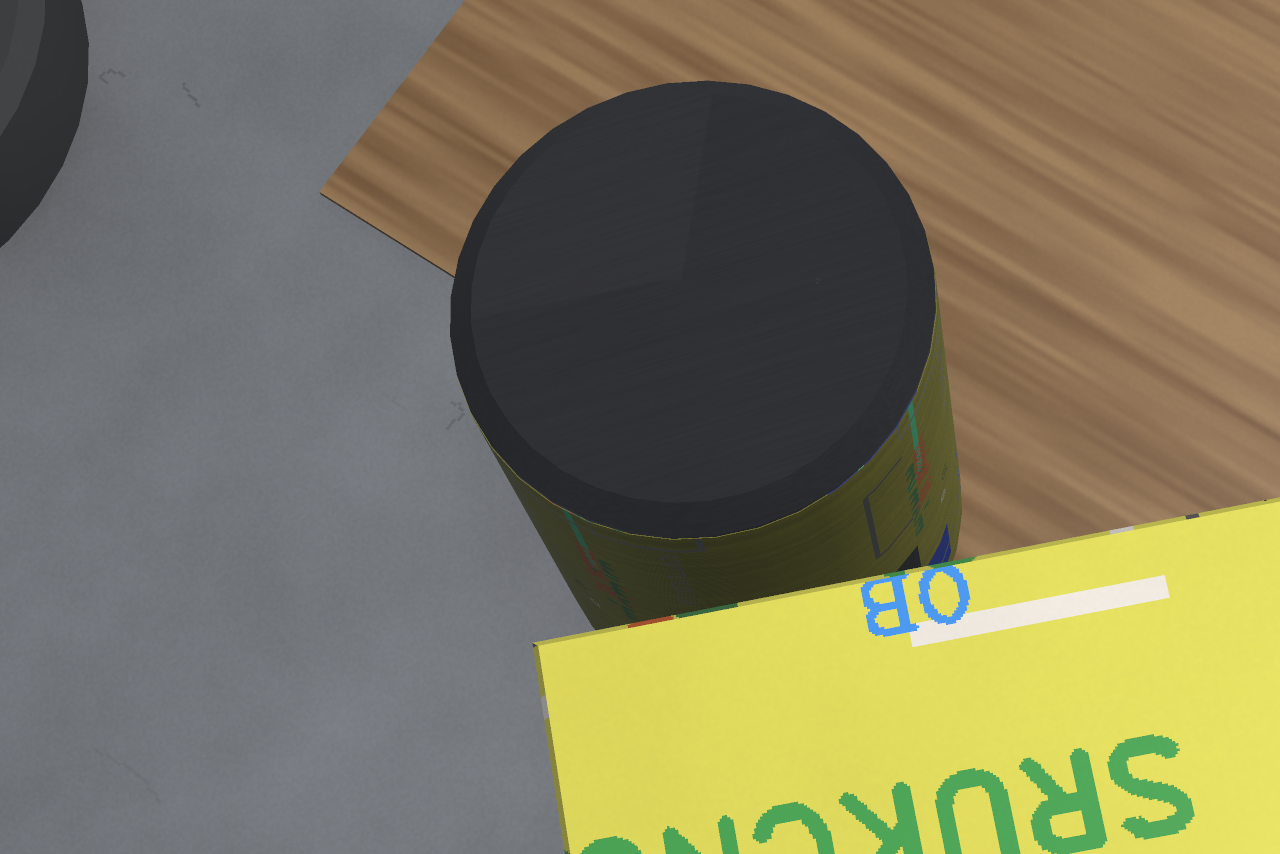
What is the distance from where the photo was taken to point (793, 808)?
15.15 inches

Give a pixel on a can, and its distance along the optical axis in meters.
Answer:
(709, 353), 0.455 meters

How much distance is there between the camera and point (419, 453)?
0.576 m

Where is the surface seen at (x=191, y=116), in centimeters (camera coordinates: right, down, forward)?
(-8.9, -6.2, 60.6)

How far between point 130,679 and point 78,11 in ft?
0.447

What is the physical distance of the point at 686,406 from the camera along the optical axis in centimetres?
45.2

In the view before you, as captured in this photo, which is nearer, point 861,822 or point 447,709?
point 861,822

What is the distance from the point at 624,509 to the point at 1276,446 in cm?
15.6

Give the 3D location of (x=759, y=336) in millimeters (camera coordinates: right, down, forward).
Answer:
(18, -13, 454)

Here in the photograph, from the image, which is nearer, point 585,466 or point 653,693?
point 653,693

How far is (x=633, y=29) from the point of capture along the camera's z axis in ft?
1.960

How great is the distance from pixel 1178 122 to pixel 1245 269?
3.2 cm

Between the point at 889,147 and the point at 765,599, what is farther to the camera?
the point at 889,147

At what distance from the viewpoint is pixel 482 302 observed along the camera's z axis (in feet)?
1.517

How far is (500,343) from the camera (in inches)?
18.10

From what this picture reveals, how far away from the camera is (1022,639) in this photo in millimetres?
388

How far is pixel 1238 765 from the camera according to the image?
37.9 centimetres

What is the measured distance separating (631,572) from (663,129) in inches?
2.70
